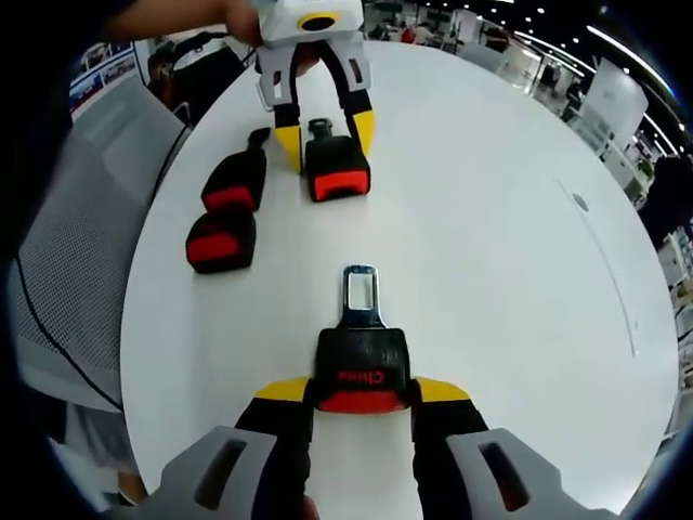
1. What's the z-distance of the spot at (339, 180) from the camera, in centimetres?
17.4 cm.
2. Hey, which is nearer the camera, the spot at (384, 114) or the spot at (505, 306)?
The spot at (505, 306).
3. Estimate, in the real 3D scene, the distance from the spot at (441, 235) to the spot at (505, 306). [centimetres]
7.9 cm.
4. How far is the spot at (402, 368) from me, looking through this camera, in centimetres?
10.9 cm.
5. Compared with the spot at (338, 466), is the spot at (441, 235) farther from the camera?
Yes.
6. Depth estimate for the spot at (267, 117), please. [centimetres]
27.8 cm.
7. How far is the spot at (402, 368) to the spot at (267, 117), in centimetres?
36.3 cm.
